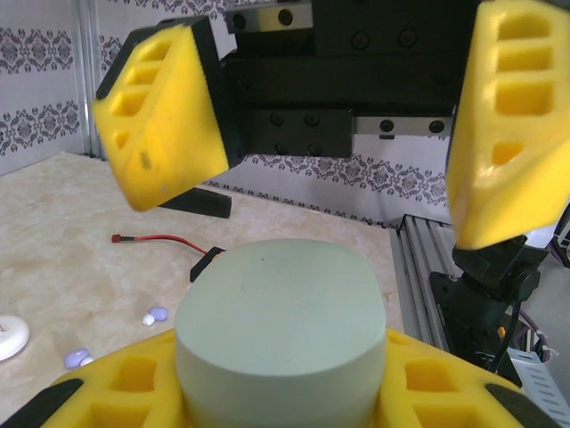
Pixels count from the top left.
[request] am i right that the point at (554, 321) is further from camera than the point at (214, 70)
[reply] Yes.
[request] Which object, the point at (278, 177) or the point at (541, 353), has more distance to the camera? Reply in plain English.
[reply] The point at (278, 177) sits farther back.
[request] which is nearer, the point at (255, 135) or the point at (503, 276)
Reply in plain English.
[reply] I'd say the point at (255, 135).
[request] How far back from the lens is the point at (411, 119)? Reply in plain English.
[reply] About 14.4 cm.
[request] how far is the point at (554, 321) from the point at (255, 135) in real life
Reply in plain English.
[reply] I'd say 58.9 cm.
